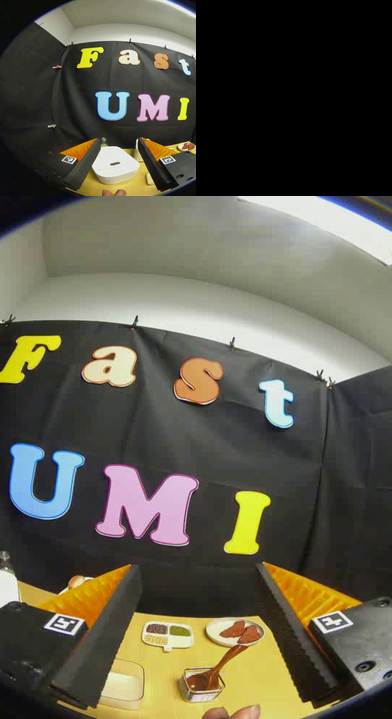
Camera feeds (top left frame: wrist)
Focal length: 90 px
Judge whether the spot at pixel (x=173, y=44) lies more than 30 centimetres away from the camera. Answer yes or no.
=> Yes
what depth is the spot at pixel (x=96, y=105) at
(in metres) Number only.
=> 0.845
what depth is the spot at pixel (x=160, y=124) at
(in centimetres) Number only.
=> 68.4
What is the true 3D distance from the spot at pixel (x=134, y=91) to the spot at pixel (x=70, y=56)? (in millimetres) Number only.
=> 898
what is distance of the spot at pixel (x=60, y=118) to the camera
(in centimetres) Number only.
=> 92.0
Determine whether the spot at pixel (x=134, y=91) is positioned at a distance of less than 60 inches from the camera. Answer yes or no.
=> Yes
